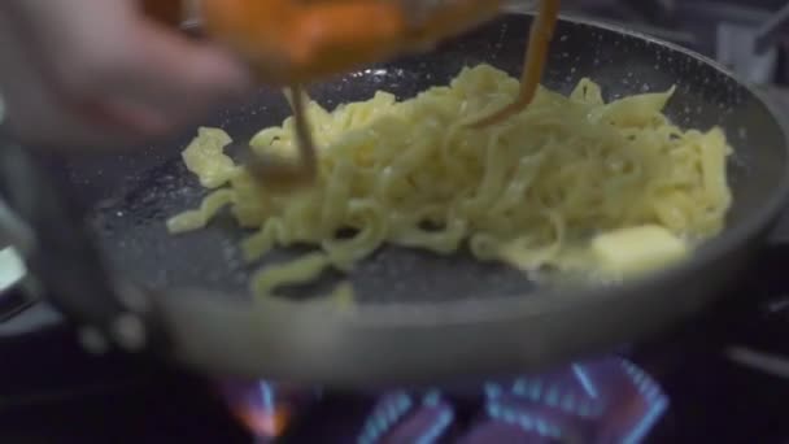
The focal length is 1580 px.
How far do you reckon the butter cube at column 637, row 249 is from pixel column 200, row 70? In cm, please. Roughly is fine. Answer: 15
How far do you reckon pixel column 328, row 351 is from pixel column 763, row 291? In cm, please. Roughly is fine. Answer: 17
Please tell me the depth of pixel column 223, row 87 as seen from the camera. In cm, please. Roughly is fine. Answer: 41
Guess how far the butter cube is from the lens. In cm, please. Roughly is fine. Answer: 48
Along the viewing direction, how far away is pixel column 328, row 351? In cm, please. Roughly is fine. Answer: 42
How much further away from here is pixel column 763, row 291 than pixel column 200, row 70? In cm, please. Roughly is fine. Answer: 11
